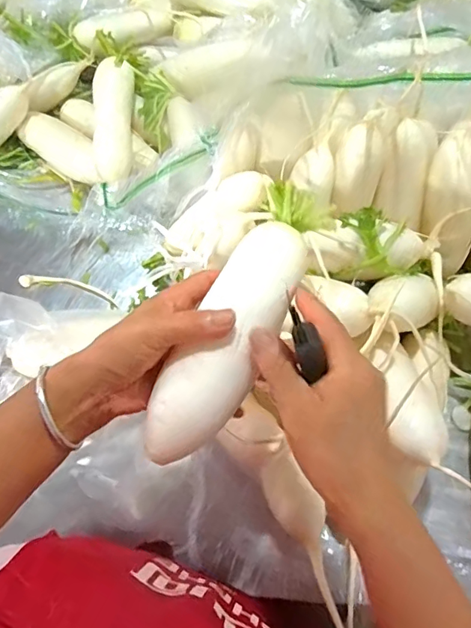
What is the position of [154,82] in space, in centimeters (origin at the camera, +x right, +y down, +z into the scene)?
(-12.2, -34.9, 68.9)

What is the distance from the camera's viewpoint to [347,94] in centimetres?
54.1

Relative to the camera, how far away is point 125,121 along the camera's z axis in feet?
2.155

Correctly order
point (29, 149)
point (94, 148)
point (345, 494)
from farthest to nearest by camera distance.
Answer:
point (29, 149) → point (94, 148) → point (345, 494)

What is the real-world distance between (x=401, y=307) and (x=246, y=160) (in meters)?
0.234

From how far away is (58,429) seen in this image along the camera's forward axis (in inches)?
12.45

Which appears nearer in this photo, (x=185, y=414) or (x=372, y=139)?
(x=185, y=414)

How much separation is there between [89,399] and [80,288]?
348 mm

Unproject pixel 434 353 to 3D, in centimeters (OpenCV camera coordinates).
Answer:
(21.8, 4.2, 54.6)

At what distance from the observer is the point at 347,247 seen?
0.510 metres

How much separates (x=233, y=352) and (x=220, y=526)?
0.829ft

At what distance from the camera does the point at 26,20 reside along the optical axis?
70.5 centimetres

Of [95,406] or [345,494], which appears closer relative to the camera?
[345,494]

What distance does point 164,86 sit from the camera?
0.686 metres

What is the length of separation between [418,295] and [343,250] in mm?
91

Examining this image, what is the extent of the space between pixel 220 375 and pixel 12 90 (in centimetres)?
58.6

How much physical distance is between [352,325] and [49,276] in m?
0.414

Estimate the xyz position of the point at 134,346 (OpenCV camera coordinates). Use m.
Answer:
(-0.064, 0.020, 0.302)

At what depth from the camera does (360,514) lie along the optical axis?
0.267 m

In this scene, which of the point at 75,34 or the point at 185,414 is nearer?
the point at 185,414

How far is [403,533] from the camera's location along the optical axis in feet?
0.892

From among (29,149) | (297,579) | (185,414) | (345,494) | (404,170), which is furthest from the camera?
(29,149)

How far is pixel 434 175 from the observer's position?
0.548m
